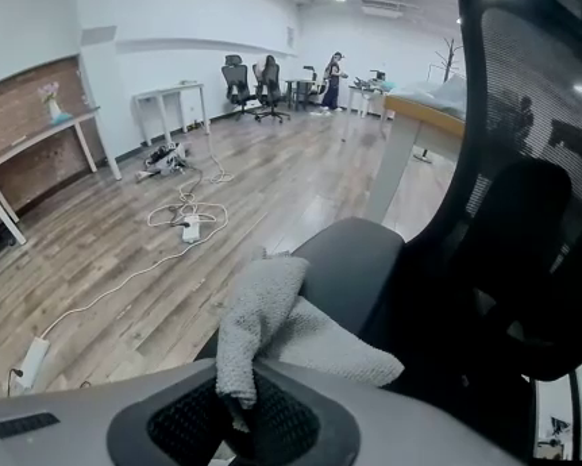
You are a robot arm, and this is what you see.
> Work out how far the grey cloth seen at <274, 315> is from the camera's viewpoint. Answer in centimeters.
10.9 centimeters
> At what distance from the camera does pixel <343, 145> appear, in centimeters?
269.7 centimeters
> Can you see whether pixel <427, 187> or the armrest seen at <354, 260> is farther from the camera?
Pixel <427, 187>
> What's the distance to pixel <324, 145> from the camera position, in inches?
102.8 inches
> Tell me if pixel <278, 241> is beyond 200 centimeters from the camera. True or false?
False
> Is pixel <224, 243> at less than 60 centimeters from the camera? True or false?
False
